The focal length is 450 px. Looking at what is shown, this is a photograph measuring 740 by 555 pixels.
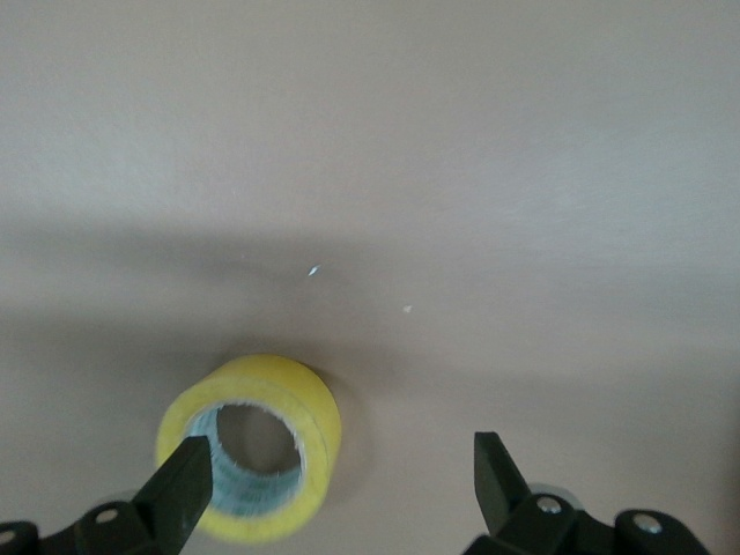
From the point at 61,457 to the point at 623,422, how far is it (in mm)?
397

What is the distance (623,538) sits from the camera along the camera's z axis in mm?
94

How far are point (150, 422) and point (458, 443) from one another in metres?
0.218

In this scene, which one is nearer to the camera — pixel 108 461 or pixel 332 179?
pixel 332 179

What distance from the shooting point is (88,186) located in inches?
11.94

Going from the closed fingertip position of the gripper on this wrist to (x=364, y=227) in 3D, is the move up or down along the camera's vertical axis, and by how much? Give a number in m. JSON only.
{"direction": "up", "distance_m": 0.093}

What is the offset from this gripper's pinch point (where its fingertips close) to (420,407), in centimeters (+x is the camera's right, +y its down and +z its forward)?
(4.3, 2.7, 13.7)

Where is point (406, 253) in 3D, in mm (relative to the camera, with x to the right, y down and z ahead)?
(22, -17, 290)

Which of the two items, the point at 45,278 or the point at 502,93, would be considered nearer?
the point at 502,93

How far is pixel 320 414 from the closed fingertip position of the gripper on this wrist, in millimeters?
108

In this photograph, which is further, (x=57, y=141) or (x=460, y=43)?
(x=57, y=141)

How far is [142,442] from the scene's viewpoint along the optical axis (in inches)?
12.64

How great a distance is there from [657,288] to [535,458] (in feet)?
0.444

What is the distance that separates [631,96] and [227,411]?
32.8 centimetres

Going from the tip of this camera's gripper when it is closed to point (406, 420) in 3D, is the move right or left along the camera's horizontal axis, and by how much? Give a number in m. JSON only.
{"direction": "right", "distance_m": 0.033}

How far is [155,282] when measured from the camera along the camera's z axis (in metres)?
0.311

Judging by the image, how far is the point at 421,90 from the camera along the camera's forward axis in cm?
27.8

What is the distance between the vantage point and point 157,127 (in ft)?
0.966

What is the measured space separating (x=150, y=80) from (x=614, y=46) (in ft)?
0.957

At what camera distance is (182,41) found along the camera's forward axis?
0.286m

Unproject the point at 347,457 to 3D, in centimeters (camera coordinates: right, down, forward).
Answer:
(-1.8, 12.3, 30.8)

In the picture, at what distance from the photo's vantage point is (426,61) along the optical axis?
0.275m

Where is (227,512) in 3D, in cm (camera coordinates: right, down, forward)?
(-8.7, 13.9, 26.4)

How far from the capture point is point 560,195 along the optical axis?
278mm

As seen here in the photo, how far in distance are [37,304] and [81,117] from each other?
13.6 centimetres
